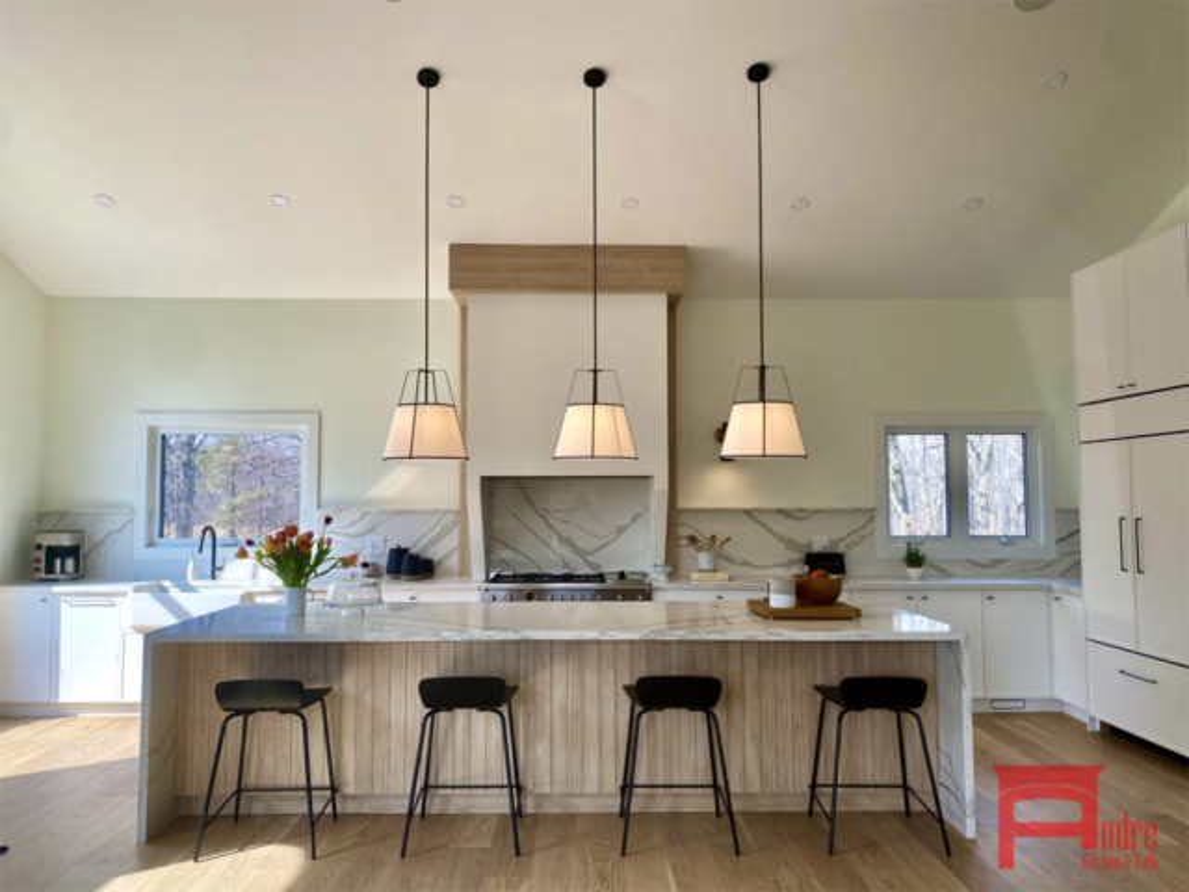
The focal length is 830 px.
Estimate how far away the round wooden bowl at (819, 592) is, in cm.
359.6
